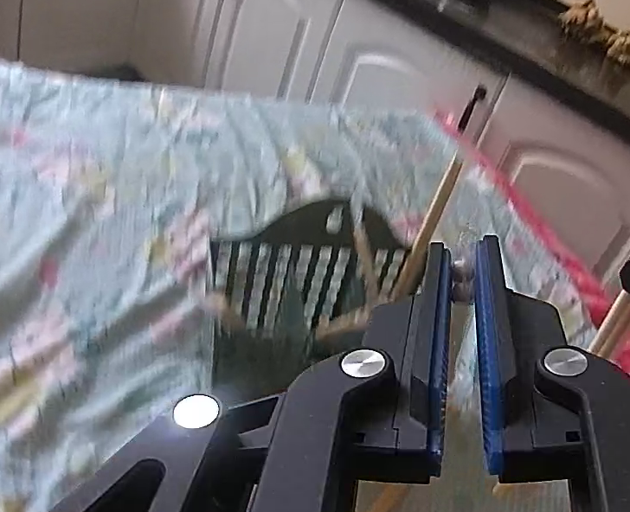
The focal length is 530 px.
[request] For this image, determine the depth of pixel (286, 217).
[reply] 14 inches
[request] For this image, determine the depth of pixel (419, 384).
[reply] 3 inches
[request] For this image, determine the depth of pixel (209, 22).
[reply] 52 inches
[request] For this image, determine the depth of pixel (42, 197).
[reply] 20 inches
